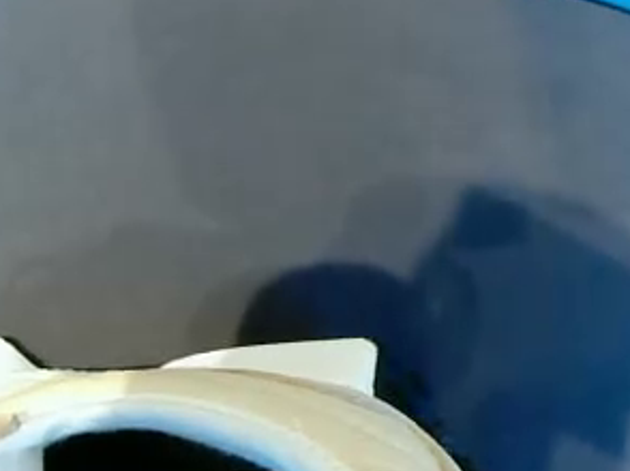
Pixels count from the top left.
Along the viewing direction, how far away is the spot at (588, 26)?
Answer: 0.207 m.
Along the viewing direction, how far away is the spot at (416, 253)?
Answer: 0.167 m.
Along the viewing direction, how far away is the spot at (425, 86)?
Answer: 0.187 m.
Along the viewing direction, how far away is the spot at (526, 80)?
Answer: 0.192 m.
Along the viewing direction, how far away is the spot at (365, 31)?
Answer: 0.193 m.
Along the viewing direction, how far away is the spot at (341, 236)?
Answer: 0.168 m.
